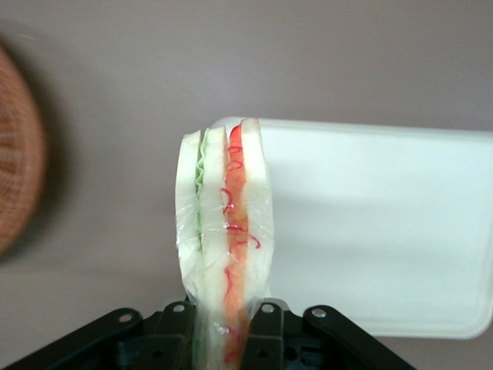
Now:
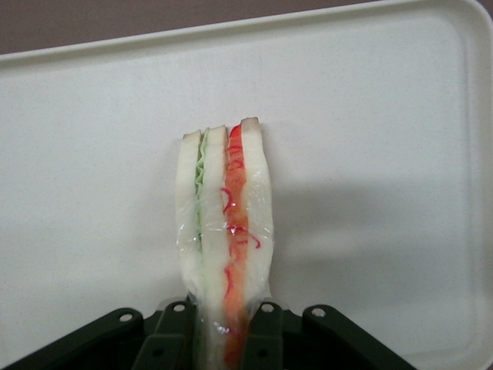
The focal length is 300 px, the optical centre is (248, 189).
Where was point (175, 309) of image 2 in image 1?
on the gripper
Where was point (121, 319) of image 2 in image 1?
on the gripper
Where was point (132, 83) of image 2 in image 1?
[335, 148]
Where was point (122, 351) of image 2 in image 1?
on the gripper
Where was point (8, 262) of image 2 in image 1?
hidden
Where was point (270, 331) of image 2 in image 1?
on the gripper
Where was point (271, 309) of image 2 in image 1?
on the gripper
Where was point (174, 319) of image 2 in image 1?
on the gripper
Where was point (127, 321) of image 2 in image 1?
on the gripper
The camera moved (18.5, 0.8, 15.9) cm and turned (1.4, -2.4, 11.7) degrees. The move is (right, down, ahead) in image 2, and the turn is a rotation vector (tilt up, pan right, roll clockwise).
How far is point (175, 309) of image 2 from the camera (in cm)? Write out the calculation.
In image 1: it moves with the camera, so can't triangulate
Estimated depth ≈ 11.8 cm
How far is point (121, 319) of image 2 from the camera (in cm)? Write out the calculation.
In image 1: it moves with the camera, so can't triangulate
Estimated depth ≈ 11.0 cm
